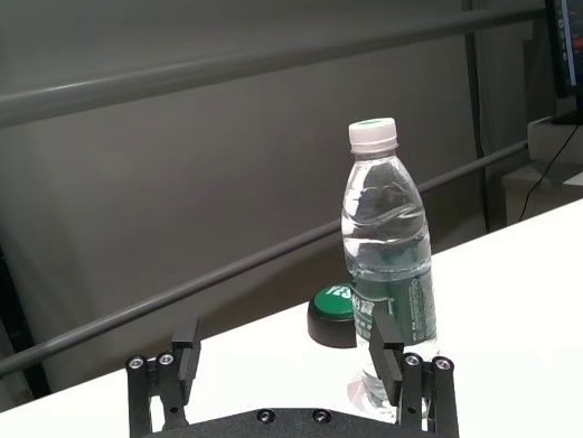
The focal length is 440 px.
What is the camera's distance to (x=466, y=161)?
1407 mm

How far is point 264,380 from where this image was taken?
418mm

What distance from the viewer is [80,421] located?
0.401 metres

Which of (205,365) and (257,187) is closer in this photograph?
(205,365)

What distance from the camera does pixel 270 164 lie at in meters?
1.018

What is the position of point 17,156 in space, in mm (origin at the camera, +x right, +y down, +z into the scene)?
(-483, -110, 735)

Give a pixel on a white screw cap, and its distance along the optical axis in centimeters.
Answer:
(372,134), 29.3 centimeters

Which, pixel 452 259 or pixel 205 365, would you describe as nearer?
pixel 205 365

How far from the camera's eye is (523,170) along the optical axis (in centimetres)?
115.5

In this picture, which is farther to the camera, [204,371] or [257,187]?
[257,187]

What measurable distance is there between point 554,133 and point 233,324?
0.933 m

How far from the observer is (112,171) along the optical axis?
0.827m

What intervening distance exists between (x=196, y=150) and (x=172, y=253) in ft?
0.738

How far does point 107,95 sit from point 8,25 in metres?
0.285

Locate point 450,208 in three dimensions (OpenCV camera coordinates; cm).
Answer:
(50.1, -3.3, 142.1)

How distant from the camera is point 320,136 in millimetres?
1084

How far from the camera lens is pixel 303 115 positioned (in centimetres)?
104.6

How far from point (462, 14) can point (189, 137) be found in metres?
0.682
